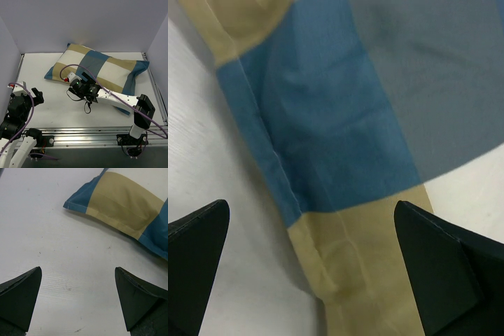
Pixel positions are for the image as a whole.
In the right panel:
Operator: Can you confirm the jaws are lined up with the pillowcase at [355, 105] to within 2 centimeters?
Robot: Nope
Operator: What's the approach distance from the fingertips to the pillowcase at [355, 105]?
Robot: 3.2 inches
